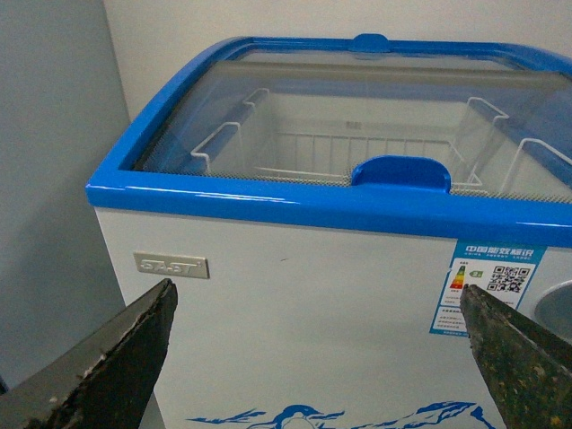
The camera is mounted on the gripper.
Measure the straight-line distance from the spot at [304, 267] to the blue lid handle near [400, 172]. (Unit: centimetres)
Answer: About 11.0 cm, straight-line.
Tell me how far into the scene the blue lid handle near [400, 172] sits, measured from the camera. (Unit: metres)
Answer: Somewhere near 0.283 m.
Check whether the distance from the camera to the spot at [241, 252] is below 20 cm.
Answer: Nope
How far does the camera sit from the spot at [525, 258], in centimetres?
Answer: 27.4 cm or so.
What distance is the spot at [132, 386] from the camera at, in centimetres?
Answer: That's 7.7 cm.
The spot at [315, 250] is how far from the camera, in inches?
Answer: About 11.6 in.
